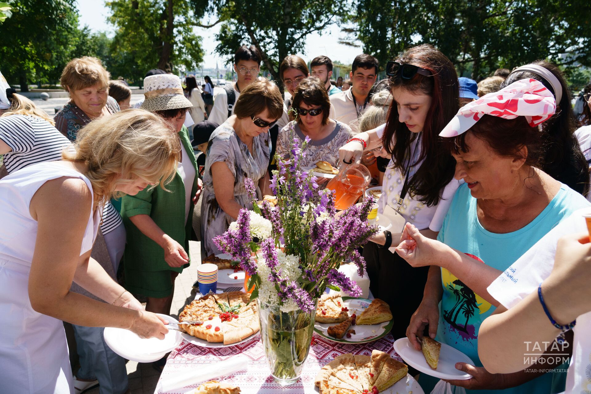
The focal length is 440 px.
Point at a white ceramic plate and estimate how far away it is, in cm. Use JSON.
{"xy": [141, 345], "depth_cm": 133.4}
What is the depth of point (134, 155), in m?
1.35
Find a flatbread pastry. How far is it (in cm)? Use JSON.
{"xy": [221, 317], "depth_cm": 151.2}
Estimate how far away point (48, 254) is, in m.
1.21
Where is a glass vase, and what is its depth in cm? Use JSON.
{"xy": [285, 340], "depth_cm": 118.8}
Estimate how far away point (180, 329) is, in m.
1.41
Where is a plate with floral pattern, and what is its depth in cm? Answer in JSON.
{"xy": [360, 329], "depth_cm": 147.9}
